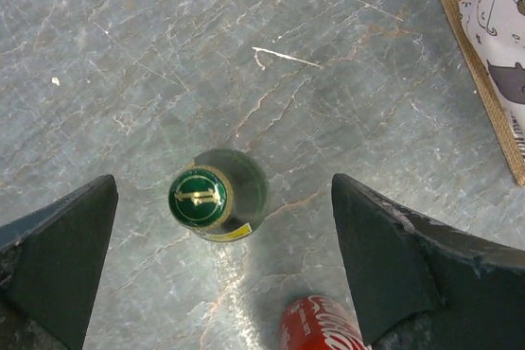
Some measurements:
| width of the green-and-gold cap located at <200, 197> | 0.026 metres |
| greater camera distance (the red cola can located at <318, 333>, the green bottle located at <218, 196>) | the red cola can |
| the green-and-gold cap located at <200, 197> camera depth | 0.154 metres |
